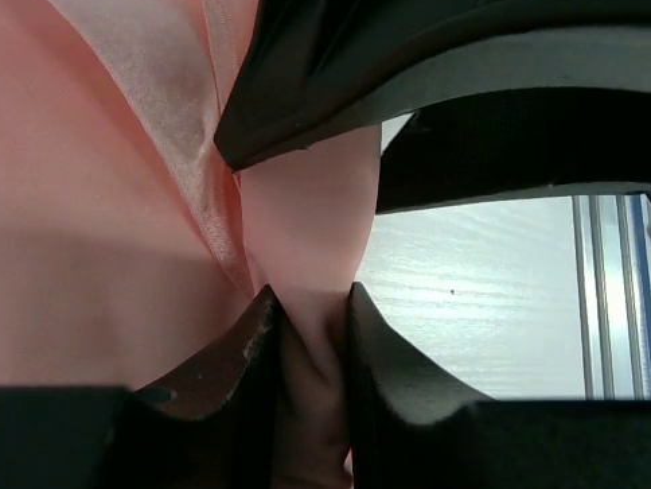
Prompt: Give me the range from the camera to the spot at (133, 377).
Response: Close to 128 millimeters.

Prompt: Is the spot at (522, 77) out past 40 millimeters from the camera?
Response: yes

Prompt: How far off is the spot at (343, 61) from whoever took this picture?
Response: The camera is 93 millimeters from the spot at (343, 61).

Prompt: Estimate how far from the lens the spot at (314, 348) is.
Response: Around 129 millimeters.

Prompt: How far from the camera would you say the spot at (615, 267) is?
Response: 279 millimeters from the camera.

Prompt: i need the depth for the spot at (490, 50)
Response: It's 64 millimeters away.

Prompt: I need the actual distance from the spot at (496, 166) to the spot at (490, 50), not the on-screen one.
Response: I get 74 millimeters.

